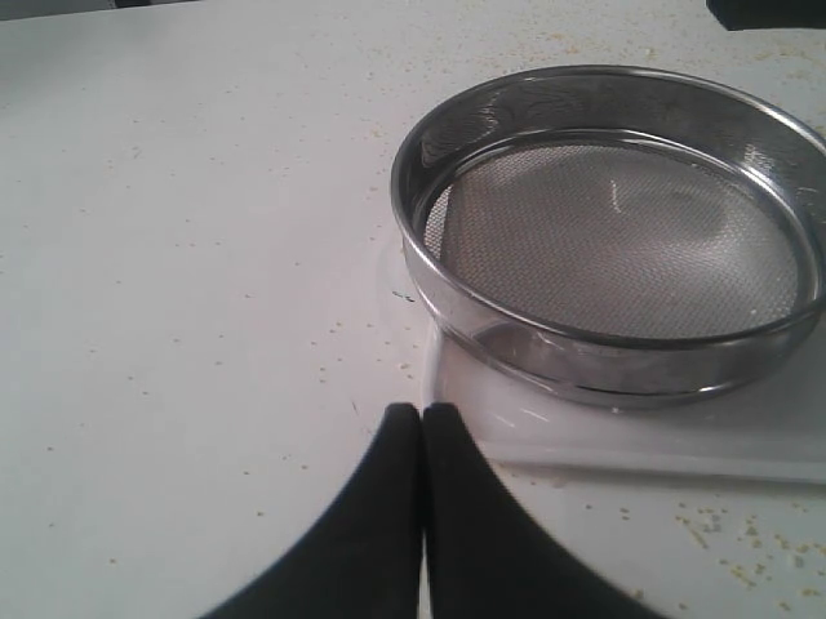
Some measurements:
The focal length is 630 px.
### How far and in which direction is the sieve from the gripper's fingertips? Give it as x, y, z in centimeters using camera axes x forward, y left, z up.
(14.2, -0.7, 3.6)

